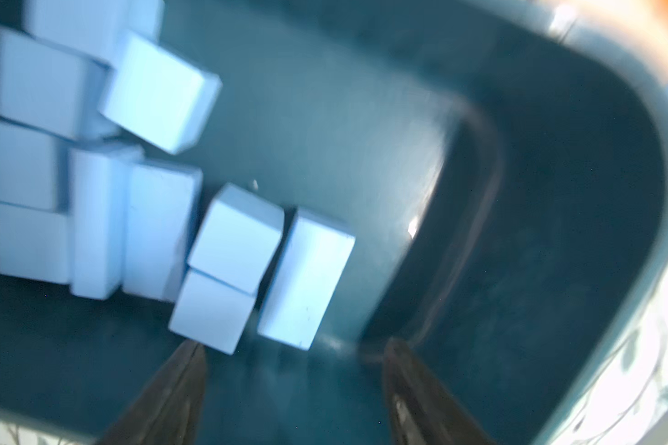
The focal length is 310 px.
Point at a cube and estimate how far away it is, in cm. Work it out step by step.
Position in the image: (241, 228)
Edges: (202, 221), (274, 254)
Apparent span = sqrt((274 - 202)**2 + (254 - 221)**2) = 79 px
Actual span ~ 3.0 cm
Depth = focal length * actual span / apparent span = 310 * 3.0 / 79 = 11.8 cm
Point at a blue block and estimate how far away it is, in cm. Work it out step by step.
Position in the image: (19, 158)
Edges: (10, 203), (24, 126)
Apparent span = sqrt((24 - 10)**2 + (203 - 126)**2) = 78 px
Actual span ~ 2.8 cm
Depth = focal length * actual span / apparent span = 310 * 2.8 / 78 = 11.1 cm
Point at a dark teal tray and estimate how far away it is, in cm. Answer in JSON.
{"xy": [408, 103], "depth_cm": 13.4}
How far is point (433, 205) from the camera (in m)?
0.145
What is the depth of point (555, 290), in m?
0.109
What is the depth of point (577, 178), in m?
0.103
